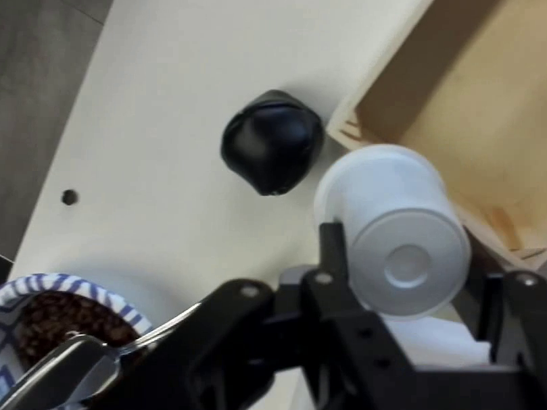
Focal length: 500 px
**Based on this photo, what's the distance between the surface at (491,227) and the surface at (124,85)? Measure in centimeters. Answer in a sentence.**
The distance is about 24.0cm.

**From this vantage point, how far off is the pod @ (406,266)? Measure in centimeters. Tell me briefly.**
Maybe 15.1cm.

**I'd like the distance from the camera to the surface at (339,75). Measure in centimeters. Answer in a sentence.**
Its depth is about 29.7cm.

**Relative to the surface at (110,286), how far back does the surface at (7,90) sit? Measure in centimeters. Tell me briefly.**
98.4cm, approximately.

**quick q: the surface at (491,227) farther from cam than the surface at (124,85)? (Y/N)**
N

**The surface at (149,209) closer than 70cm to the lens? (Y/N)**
Y

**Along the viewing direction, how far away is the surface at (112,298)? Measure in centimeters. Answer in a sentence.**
The depth is 33.5cm.

